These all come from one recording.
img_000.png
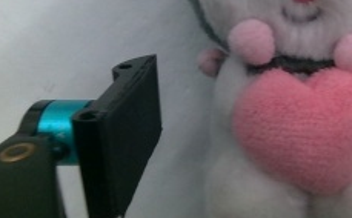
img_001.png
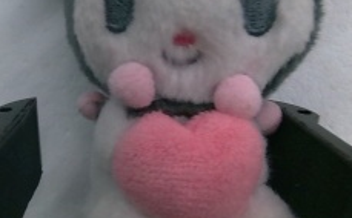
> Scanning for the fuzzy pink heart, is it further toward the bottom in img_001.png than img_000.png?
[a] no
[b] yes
[b] yes
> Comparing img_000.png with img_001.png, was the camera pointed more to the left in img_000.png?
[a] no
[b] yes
[b] yes
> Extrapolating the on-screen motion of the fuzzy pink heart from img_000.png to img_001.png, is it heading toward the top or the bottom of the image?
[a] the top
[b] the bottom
[b] the bottom
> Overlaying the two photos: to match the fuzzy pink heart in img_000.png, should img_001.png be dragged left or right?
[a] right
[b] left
[a] right
